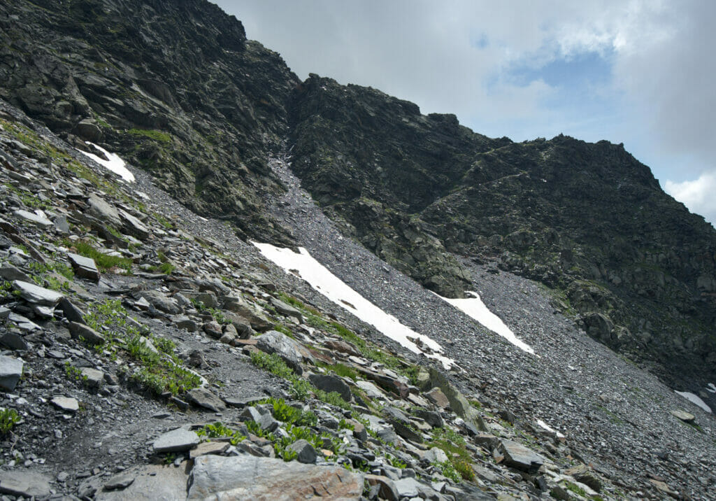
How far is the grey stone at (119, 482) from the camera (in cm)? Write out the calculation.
Endpoints: (103, 488), (135, 475)
Actual size ≈ 45.0 cm
Size in pixels = sqrt((135 - 103)^2 + (488 - 475)^2) = 35 px
Focal length ≈ 350 px
Depth = focal length * actual size / size in pixels = 350 * 45.0 / 35 = 450.0 cm
